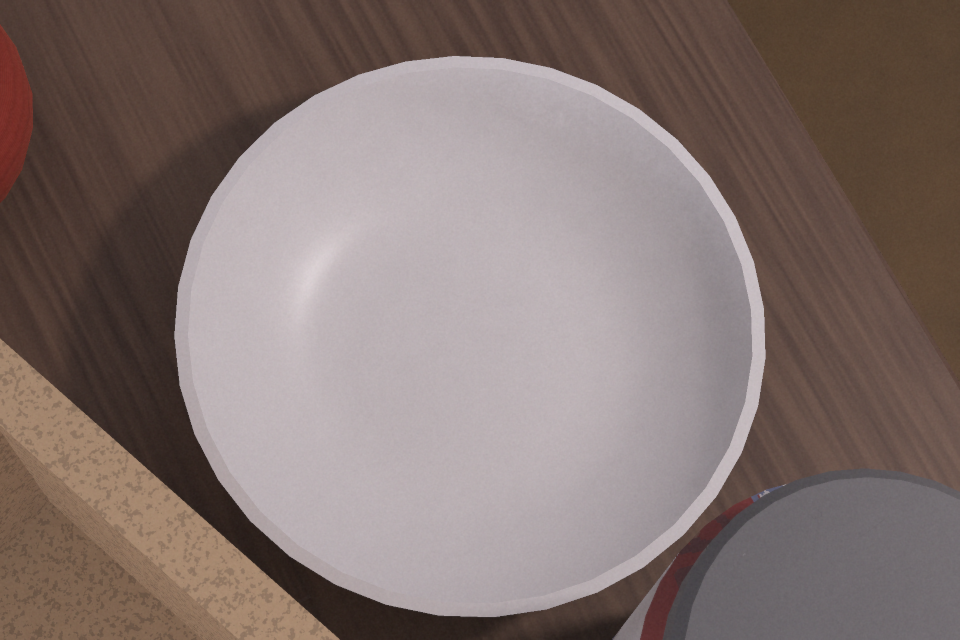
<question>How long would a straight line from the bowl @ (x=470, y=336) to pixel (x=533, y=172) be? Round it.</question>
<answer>0.04 m</answer>
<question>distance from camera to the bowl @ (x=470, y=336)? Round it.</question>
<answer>0.45 m</answer>
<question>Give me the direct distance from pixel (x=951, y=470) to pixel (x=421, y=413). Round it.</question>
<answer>0.13 m</answer>
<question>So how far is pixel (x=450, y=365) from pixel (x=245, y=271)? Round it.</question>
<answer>0.05 m</answer>
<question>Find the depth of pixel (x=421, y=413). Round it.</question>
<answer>0.44 m</answer>
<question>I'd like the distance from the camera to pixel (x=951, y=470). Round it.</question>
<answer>0.45 m</answer>
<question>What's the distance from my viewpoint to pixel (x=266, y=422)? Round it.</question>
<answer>0.43 m</answer>
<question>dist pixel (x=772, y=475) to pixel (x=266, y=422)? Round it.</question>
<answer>0.12 m</answer>
